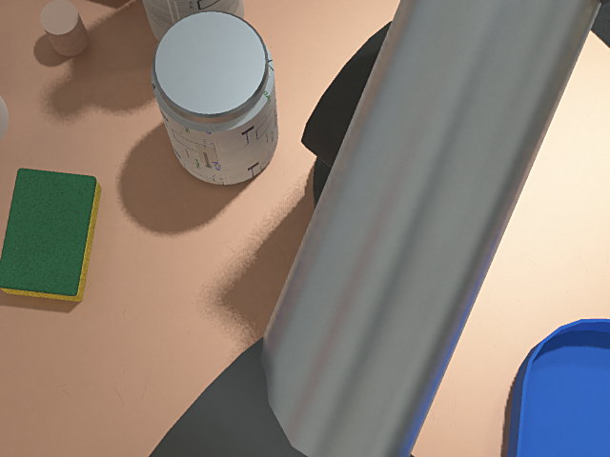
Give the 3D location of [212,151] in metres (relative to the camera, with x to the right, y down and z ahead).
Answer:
(-0.064, -0.053, 0.776)

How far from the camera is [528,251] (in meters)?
0.843

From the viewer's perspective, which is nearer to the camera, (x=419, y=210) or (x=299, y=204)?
(x=419, y=210)

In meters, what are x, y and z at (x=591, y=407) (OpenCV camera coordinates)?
(0.207, 0.129, 0.810)

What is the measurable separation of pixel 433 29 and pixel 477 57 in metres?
0.022

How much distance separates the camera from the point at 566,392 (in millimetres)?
813

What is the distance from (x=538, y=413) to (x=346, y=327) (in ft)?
1.268

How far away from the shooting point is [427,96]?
1.508 ft

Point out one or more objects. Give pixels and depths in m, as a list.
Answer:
- jar (216,96): 0.722 m

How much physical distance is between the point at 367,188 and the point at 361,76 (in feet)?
0.759

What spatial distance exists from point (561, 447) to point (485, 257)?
370 millimetres

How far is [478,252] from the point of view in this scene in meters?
0.475

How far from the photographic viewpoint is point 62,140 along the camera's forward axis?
2.841 feet

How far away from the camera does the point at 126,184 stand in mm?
857

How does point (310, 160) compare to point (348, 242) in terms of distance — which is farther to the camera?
point (310, 160)

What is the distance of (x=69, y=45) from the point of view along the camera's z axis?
0.865m

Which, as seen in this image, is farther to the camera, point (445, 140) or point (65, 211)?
point (65, 211)

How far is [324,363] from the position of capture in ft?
1.532
